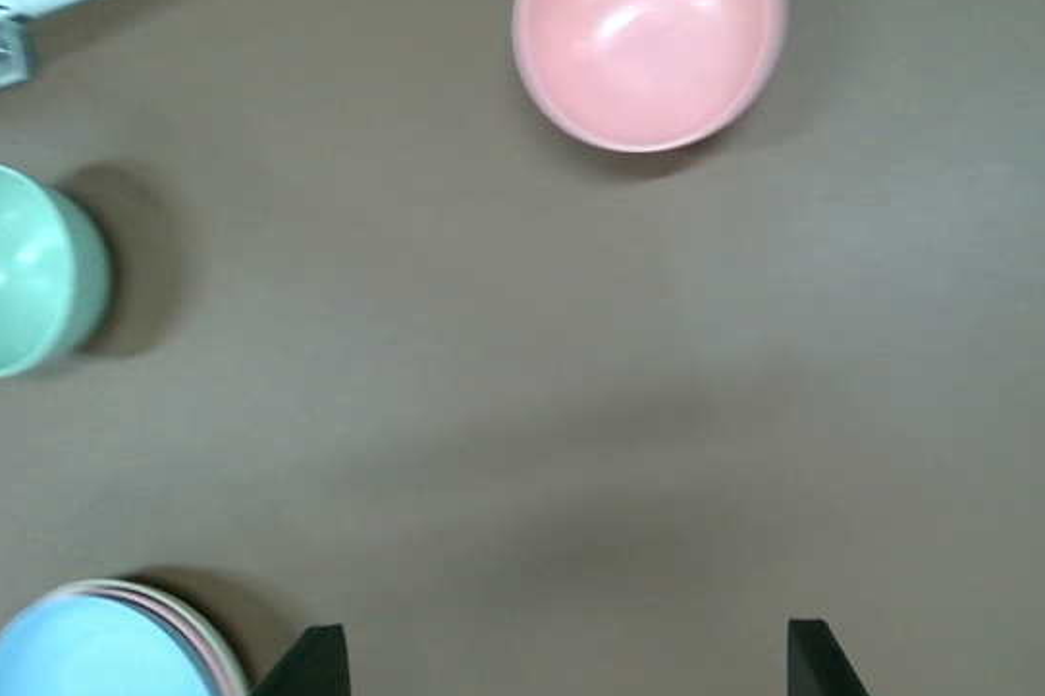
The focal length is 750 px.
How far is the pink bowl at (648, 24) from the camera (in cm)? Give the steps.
Actual size ~ 14.3 cm
Edge pixels: (511, 26), (783, 26)
Apparent size = 783 - 511 = 272 px
Distance from the camera = focal length * actual size / apparent size = 750 * 14.3 / 272 = 39.4 cm
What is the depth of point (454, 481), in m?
0.473
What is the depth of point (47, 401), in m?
0.526
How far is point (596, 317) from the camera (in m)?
0.450
